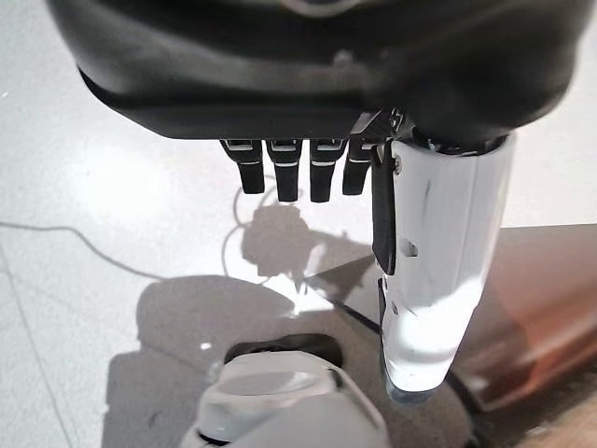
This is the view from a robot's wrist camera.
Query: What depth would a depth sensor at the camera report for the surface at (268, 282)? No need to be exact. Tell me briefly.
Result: Roughly 47 centimeters.
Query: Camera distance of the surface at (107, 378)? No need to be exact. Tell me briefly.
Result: About 42 centimeters from the camera.
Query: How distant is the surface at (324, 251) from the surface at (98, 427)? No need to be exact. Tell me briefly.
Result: Around 39 centimeters, point to point.
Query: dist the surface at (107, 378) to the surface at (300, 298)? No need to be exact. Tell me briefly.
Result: 29 centimeters or so.
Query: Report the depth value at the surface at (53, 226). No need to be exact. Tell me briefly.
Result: About 44 centimeters from the camera.
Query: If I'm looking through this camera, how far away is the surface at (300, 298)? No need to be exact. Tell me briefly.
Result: It's roughly 47 centimeters from the lens.
